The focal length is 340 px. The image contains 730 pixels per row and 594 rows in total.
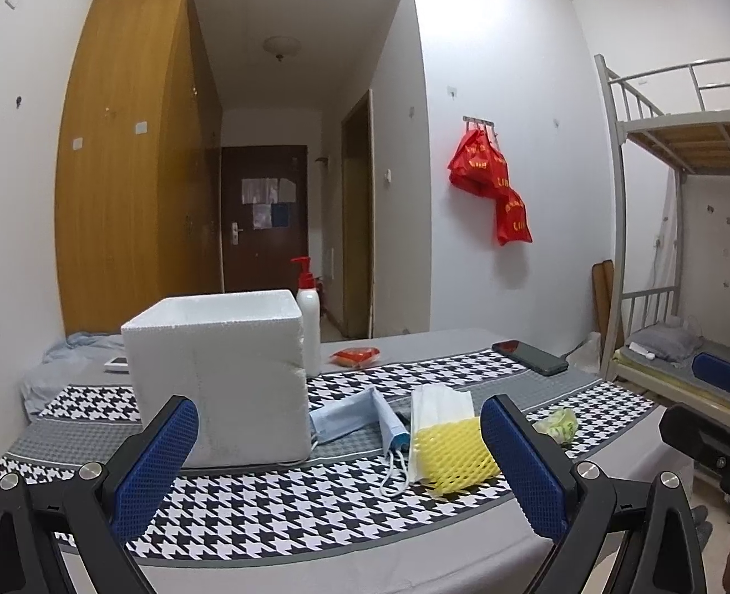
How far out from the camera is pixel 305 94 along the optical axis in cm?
327.5

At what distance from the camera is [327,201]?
12.011ft

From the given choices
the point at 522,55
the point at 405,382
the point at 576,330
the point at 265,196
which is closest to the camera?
the point at 405,382

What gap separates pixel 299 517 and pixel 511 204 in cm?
169.7

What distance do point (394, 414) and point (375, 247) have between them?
2.006 metres

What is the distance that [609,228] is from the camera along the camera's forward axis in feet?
6.639

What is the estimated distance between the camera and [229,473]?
0.303m

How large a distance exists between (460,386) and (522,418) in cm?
45.3

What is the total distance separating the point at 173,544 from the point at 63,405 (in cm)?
36.4

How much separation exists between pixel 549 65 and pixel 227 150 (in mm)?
3445

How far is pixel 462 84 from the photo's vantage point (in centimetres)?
150.0

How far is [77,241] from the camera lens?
1167 mm

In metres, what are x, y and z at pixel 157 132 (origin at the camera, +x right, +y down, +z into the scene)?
(-0.927, -0.752, 1.208)

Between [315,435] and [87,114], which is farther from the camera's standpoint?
[87,114]

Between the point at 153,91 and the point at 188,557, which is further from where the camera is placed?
the point at 153,91

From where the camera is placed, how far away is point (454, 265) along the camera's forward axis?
1643 millimetres

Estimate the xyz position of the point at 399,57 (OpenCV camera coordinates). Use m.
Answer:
(0.232, -1.422, 1.668)

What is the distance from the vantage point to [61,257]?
1.148m

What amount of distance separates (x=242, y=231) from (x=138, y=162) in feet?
8.498

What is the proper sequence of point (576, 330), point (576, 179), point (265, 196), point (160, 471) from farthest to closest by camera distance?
point (265, 196) > point (576, 330) > point (576, 179) > point (160, 471)

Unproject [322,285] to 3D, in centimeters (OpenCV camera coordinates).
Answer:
(-50.5, -14.2, 405.5)

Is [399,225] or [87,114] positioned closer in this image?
[87,114]

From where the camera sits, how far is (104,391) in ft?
1.436
